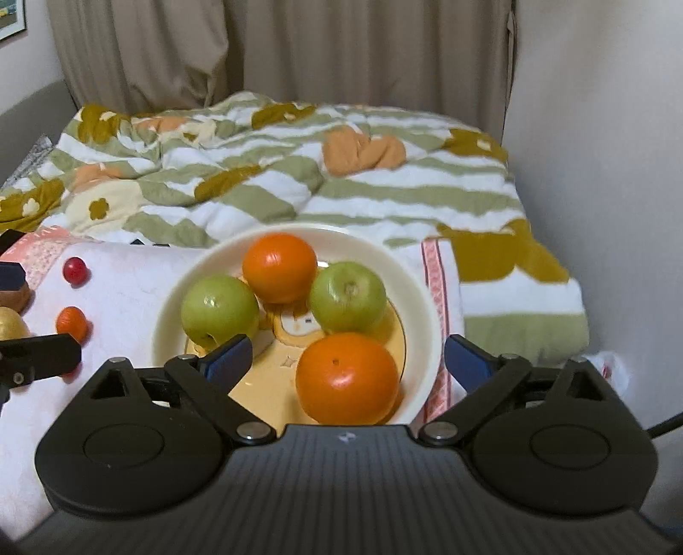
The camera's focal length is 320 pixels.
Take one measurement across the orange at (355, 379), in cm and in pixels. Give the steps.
Real size ≈ 5.5 cm
Endpoints: (295, 379), (399, 379)
Size in pixels = 399 - 295 = 104 px
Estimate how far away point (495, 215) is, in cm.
60.2
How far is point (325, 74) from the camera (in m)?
1.150
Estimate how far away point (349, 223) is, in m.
0.609
